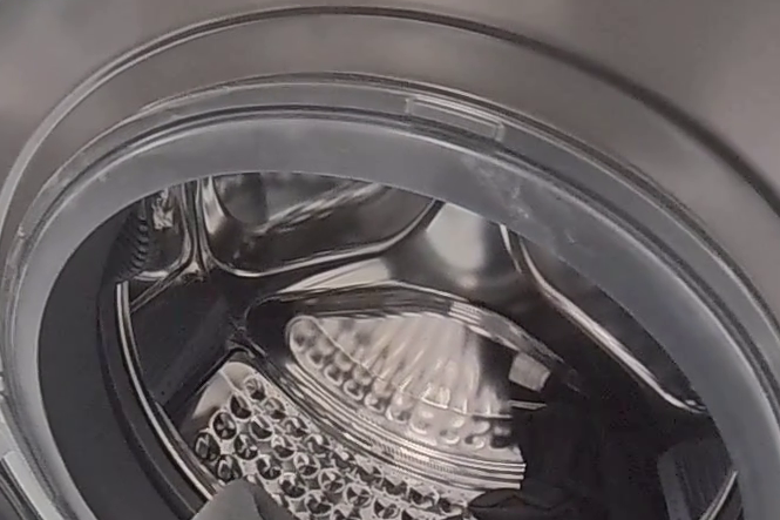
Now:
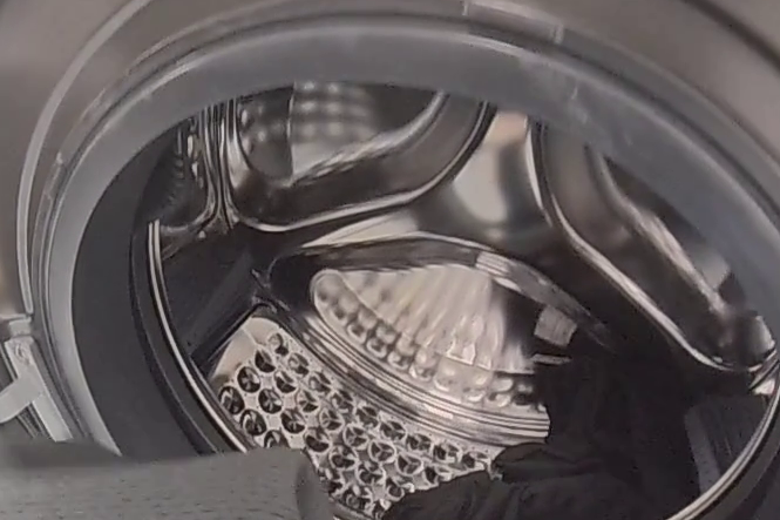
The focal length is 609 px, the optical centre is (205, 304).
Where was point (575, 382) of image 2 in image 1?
[548, 428]
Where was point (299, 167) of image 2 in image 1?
[274, 213]
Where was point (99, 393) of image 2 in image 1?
[66, 449]
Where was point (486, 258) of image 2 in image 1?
[458, 307]
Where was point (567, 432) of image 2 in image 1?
[540, 479]
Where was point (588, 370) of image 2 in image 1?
[561, 416]
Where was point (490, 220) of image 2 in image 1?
[463, 266]
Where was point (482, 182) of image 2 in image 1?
[455, 230]
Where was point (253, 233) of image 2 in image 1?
[229, 278]
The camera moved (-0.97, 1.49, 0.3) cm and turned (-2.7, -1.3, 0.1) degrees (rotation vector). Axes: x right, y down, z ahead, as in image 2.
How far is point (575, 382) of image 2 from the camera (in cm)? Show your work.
Match in image 1: (548, 428)
Lens distortion: too large to triangulate
Estimated depth ≈ 43.8 cm
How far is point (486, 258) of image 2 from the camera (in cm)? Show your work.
Match in image 1: (458, 307)
Lens distortion: too large to triangulate
Estimated depth ≈ 43.9 cm
